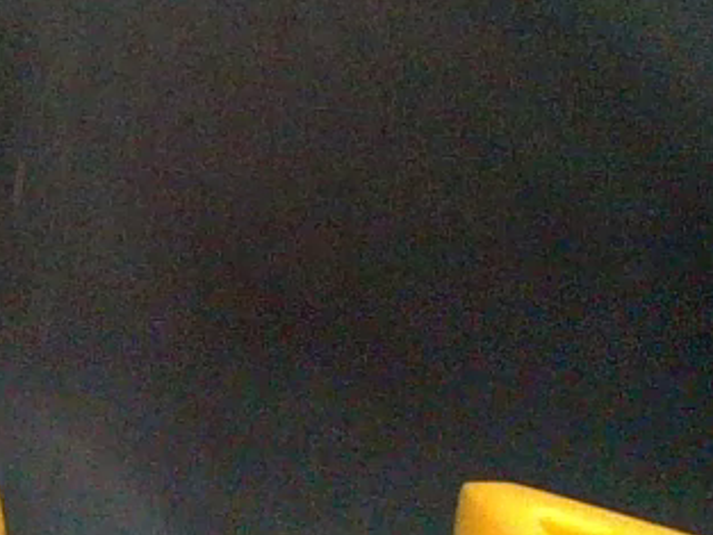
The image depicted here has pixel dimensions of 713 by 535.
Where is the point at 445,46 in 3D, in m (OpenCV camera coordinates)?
(0.011, -0.029, 0.117)

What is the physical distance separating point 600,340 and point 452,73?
40mm

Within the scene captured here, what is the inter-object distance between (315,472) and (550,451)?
3.1 cm

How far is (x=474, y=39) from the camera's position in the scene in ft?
0.384

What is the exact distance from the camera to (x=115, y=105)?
0.385 ft

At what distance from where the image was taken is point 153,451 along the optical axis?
0.409ft

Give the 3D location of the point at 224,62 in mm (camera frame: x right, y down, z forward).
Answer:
(-18, -27, 117)

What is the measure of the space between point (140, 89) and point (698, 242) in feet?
0.246

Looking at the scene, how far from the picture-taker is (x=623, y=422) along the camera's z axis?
0.125m

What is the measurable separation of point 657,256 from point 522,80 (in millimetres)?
28

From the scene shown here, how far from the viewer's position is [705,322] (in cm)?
12.3

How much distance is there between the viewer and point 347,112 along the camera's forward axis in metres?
0.118

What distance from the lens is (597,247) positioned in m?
0.121

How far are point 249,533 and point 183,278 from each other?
0.037 meters

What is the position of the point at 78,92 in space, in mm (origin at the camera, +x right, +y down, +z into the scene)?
(-38, -24, 117)

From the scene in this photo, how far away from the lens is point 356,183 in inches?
4.69

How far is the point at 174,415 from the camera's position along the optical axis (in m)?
0.124
